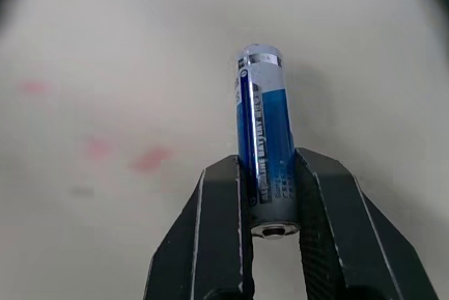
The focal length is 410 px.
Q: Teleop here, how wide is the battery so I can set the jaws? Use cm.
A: 1.3 cm.
